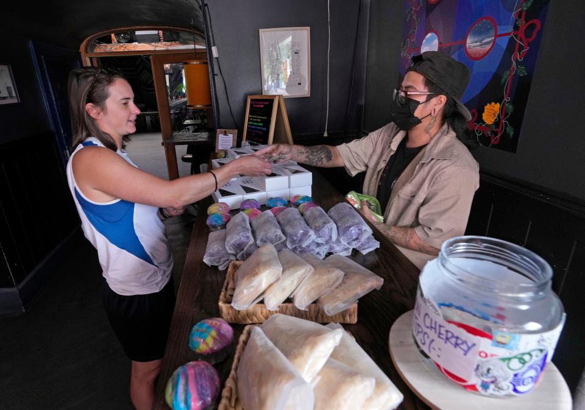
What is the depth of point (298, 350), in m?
0.629
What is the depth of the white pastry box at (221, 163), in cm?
216.1
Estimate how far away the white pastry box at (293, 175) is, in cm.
183.4
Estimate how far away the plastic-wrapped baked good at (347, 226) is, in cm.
130.2
